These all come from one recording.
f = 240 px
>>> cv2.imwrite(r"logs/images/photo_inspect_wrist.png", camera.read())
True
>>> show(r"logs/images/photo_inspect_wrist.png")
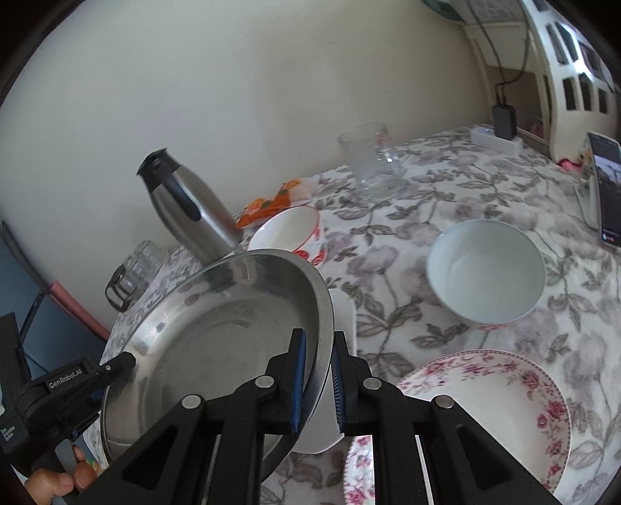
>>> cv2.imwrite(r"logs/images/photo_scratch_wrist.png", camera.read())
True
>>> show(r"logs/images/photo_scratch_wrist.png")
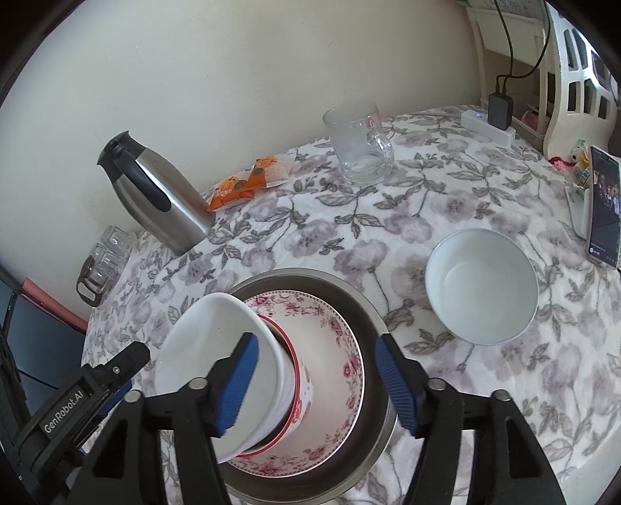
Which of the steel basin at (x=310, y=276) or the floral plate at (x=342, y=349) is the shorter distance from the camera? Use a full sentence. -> Weighing the steel basin at (x=310, y=276) against the floral plate at (x=342, y=349) for camera distance, the nearer is the floral plate.
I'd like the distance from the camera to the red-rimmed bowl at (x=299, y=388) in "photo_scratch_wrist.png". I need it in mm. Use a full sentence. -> The camera is separated from the red-rimmed bowl at (x=299, y=388) in "photo_scratch_wrist.png" by 140 mm.
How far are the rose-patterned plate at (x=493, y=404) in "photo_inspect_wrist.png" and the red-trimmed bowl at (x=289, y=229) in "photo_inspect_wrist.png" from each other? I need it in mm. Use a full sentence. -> A straight line from the rose-patterned plate at (x=493, y=404) in "photo_inspect_wrist.png" to the red-trimmed bowl at (x=289, y=229) in "photo_inspect_wrist.png" would be 345 mm long.
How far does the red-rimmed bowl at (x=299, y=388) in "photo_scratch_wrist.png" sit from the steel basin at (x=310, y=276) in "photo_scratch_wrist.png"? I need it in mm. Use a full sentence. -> Measured in 3D, the distance from the steel basin at (x=310, y=276) in "photo_scratch_wrist.png" to the red-rimmed bowl at (x=299, y=388) in "photo_scratch_wrist.png" is 116 mm.
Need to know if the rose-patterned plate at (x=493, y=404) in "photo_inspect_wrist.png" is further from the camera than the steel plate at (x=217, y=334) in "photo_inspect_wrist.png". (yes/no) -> No.
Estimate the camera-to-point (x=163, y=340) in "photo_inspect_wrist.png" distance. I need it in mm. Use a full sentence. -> Point (x=163, y=340) in "photo_inspect_wrist.png" sits 212 mm from the camera.
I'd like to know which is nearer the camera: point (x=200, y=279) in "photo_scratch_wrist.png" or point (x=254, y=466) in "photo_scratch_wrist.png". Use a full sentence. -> Comparing point (x=200, y=279) in "photo_scratch_wrist.png" and point (x=254, y=466) in "photo_scratch_wrist.png", the smaller distance from the camera belongs to point (x=254, y=466) in "photo_scratch_wrist.png".
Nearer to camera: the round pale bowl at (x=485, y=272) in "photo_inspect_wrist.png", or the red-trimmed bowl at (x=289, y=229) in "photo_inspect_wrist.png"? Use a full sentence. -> In the comparison between the round pale bowl at (x=485, y=272) in "photo_inspect_wrist.png" and the red-trimmed bowl at (x=289, y=229) in "photo_inspect_wrist.png", the closer to the camera is the round pale bowl.
